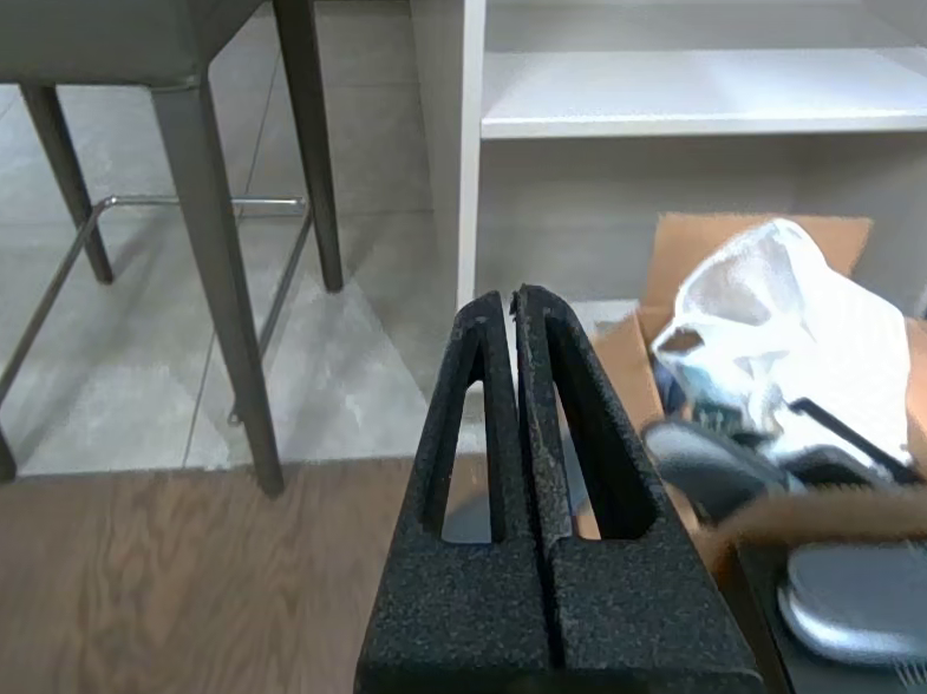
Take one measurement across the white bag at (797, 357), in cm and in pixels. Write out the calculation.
True span ≈ 27.1 cm
Endpoints: (695, 270), (907, 452)
Apparent span = √((907 - 695)² + (452 - 270)²) = 279 px
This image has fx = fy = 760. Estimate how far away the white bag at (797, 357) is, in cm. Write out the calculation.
Distance = focal length × true span / apparent span = 760 × 27.1 / 279 = 73.8 cm
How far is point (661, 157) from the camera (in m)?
1.168
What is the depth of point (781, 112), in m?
0.746
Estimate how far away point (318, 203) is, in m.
1.132
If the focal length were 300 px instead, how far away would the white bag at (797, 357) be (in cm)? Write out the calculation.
Distance = focal length × true span / apparent span = 300 × 27.1 / 279 = 29.1 cm
